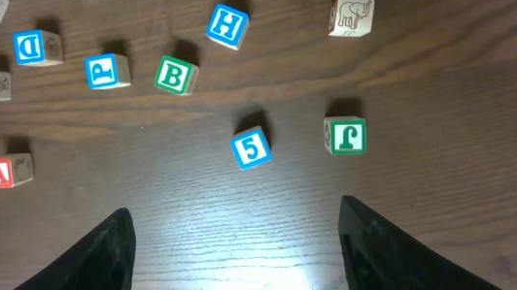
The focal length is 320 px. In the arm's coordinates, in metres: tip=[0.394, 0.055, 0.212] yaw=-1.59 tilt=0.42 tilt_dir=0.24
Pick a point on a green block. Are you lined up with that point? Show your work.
Green block: pixel (345, 129)
Spot straight below the gripper: (252, 148)
Gap right in the picture ≈ 0.081 m
Gap up in the picture ≈ 0.019 m
Picture right, in the arm's axes = (cos(yaw), sin(yaw)) = (cos(-1.59), sin(-1.59)) = (-0.019, -1.000)
Picture up, in the arm's axes = (-sin(yaw), cos(yaw)) = (1.000, -0.019)
Move = gap right × picture right + gap up × picture up = 0.081 × (-0.019, -1.000) + 0.019 × (1.000, -0.019) = (0.017, -0.081) m
New position = tip + move = (0.394, 0.055) + (0.017, -0.081) = (0.411, -0.026) m
Length of the move = √(0.017² + (-0.081)²) = 0.083 m
Lined up (within 0.02 m)? 0.083 ≥ 0.02, so no
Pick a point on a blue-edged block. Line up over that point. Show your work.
Blue-edged block: pixel (226, 29)
Spot straight below the gripper: (252, 148)
Gap right in the picture ≈ -0.024 m
Gap up in the picture ≈ 0.107 m
Picture right, in the arm's axes = (cos(yaw), sin(yaw)) = (cos(-1.59), sin(-1.59)) = (-0.019, -1.000)
Picture up, in the arm's axes = (-sin(yaw), cos(yaw)) = (1.000, -0.019)
Move = gap right × picture right + gap up × picture up = -0.024 × (-0.019, -1.000) + 0.107 × (1.000, -0.019) = (0.107, 0.022) m
New position = tip + move = (0.394, 0.055) + (0.107, 0.022) = (0.501, 0.077) m
Length of the move = √(0.107² + 0.022²) = 0.109 m
Lined up already (within 0.02 m)? 0.109 ≥ 0.02, so no
